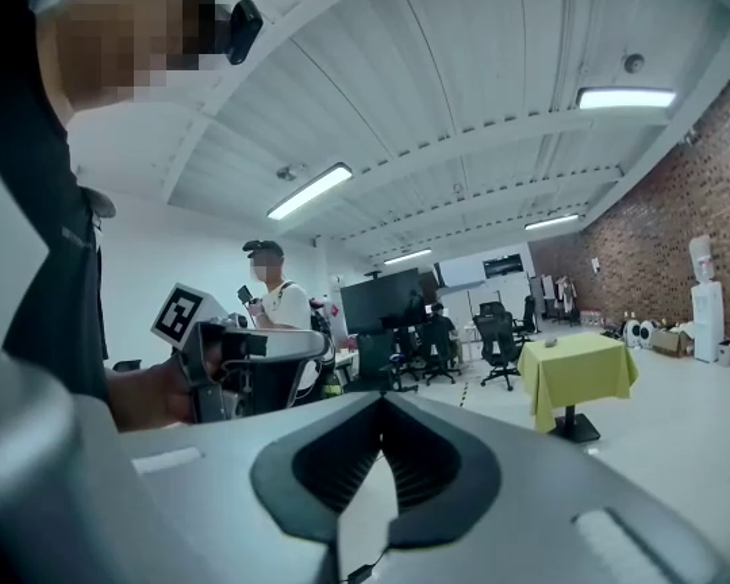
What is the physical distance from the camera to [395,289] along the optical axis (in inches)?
99.89

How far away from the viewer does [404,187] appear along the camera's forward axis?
265.3 cm

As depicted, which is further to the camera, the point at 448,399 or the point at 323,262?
the point at 323,262

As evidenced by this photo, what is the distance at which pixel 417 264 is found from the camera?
521.4cm

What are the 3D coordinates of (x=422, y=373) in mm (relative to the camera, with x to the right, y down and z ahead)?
(1012, 1480, 3410)

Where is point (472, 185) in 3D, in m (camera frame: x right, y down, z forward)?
(1.615, -1.642, 2.639)

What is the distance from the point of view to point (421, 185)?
8.669 ft

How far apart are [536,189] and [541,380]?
3.11 metres

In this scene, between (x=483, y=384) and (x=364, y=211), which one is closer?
(x=483, y=384)

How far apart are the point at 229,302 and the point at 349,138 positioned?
2.37m

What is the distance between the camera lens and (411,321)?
2.44 meters

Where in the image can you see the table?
(579, 369)

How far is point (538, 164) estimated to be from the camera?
77.74 inches

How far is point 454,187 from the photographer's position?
2681 millimetres

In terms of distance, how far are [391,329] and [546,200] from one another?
157.72 inches

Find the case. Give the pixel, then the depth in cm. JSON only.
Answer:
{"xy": [552, 341], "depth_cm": 111.7}

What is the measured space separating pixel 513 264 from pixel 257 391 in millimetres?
6324

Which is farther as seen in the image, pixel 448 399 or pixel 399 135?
pixel 448 399

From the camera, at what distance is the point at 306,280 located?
11.771 feet
